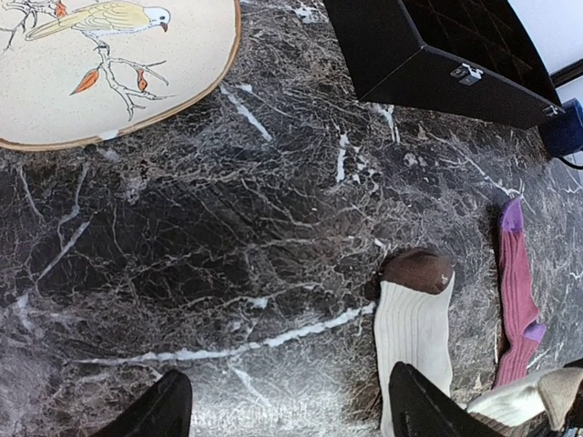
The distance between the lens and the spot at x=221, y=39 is 17.4 centimetres.
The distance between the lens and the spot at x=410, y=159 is 24.4 centimetres.
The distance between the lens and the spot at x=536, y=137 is 39.1 centimetres.
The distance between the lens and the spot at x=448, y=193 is 25.6 centimetres.
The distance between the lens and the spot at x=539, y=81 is 31.8 centimetres.
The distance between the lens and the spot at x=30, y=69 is 13.4 centimetres.
